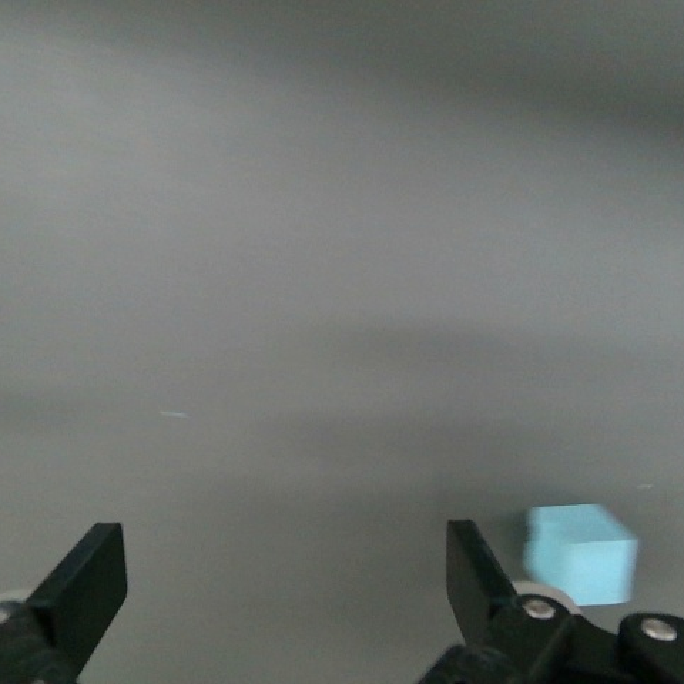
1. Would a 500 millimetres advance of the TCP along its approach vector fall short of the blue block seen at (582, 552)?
no
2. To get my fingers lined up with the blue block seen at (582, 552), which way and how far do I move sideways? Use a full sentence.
To line the gripper up with the blue block seen at (582, 552), it needs to move 8.7 inches right.
